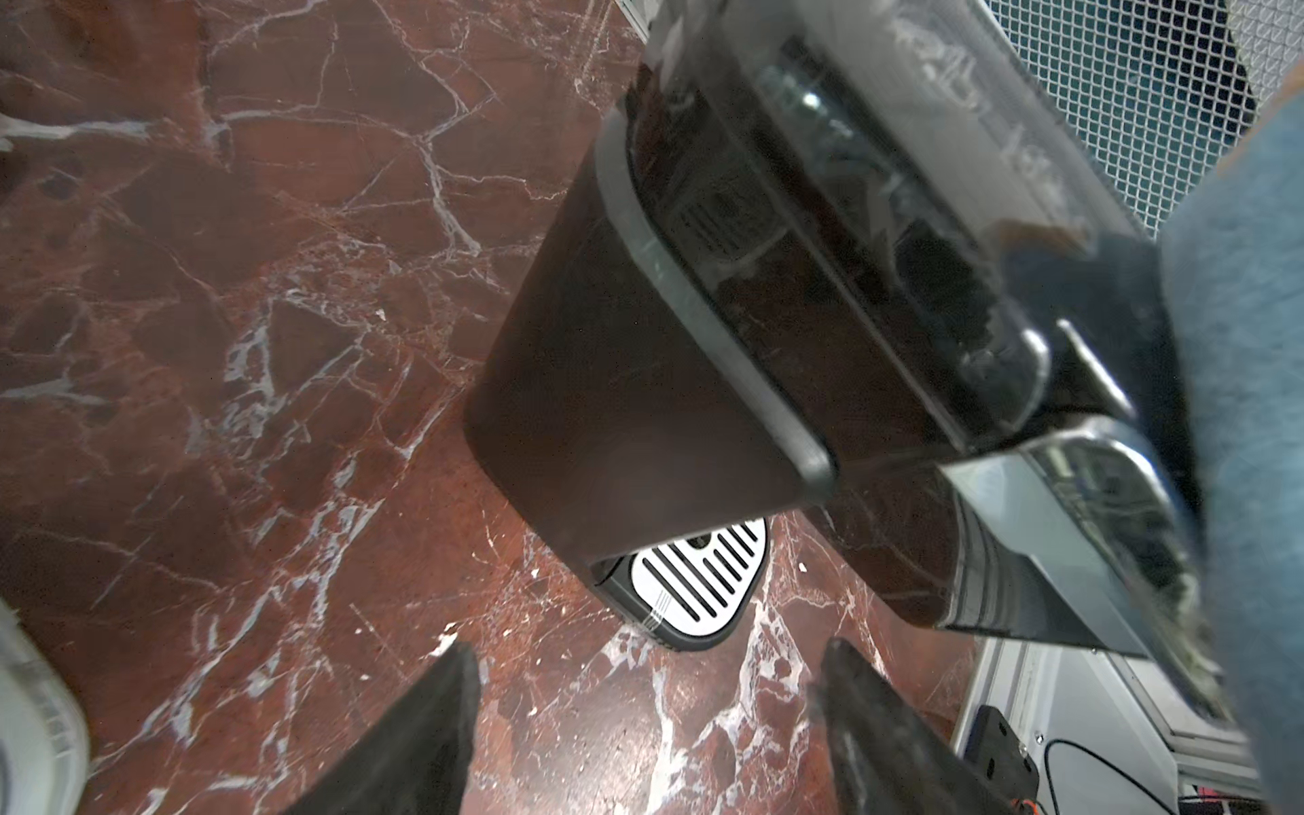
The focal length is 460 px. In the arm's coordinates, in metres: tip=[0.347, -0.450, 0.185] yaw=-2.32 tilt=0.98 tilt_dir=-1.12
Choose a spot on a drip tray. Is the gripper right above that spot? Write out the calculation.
Drip tray: pixel (681, 587)
Where the gripper would land: (493, 639)
Gap right in the image ≈ 0.096 m
Gap up in the image ≈ 0.024 m
Image right, in the arm's axes = (cos(yaw), sin(yaw)) = (cos(-2.32), sin(-2.32)) = (-0.681, -0.732)
Image up, in the arm's axes = (-sin(yaw), cos(yaw)) = (0.732, -0.681)
Move = gap right × image right + gap up × image up = 0.096 × (-0.681, -0.732) + 0.024 × (0.732, -0.681) = (-0.048, -0.087) m
New position = tip + move = (0.347, -0.450) + (-0.048, -0.087) = (0.299, -0.537) m
Distance to move = √((-0.048)² + (-0.087)²) = 0.099 m
Lined up (within 0.02 m)? 0.099 ≥ 0.02, so no
